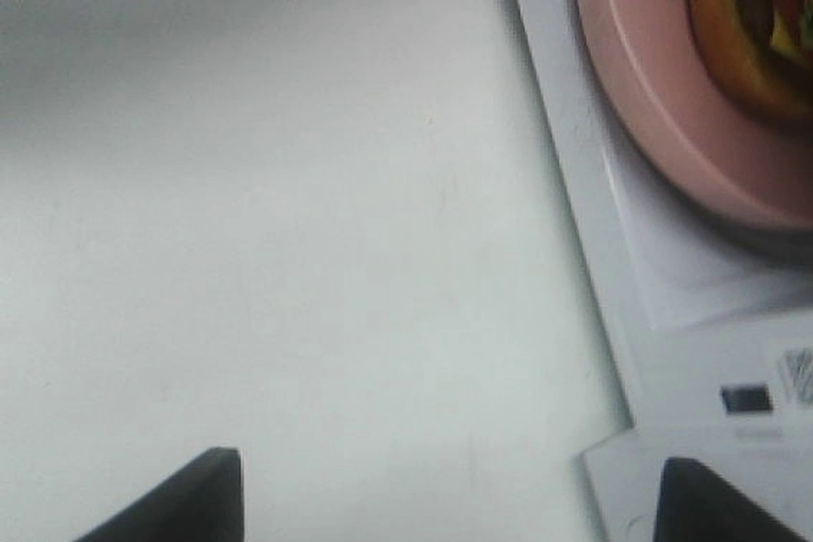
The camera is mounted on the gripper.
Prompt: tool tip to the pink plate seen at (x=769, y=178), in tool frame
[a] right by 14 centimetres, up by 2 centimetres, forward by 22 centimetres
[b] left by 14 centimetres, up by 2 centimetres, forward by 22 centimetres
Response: [a] right by 14 centimetres, up by 2 centimetres, forward by 22 centimetres

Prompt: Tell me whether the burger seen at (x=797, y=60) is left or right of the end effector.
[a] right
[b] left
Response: [a] right

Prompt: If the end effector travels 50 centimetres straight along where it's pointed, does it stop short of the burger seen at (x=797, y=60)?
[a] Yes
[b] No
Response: [b] No

